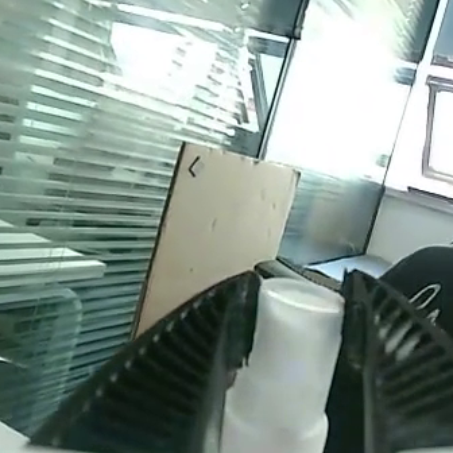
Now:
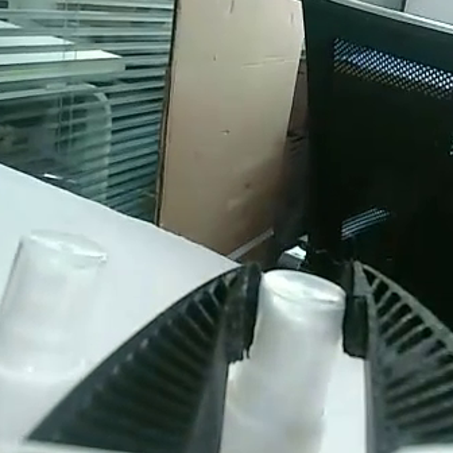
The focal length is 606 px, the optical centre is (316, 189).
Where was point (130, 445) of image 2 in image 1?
on the gripper
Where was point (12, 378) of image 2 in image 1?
out of view
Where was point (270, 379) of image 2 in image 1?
moved
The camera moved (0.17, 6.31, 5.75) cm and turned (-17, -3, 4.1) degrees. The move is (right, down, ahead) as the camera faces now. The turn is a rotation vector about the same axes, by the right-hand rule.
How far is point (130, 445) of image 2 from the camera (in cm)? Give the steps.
Same point in image 1: it moves with the camera, so can't triangulate
Depth by eye ≈ 8.2 cm
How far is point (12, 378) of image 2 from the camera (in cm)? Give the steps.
Same point in image 1: out of view, so can't triangulate
Depth by eye ≈ 12.6 cm
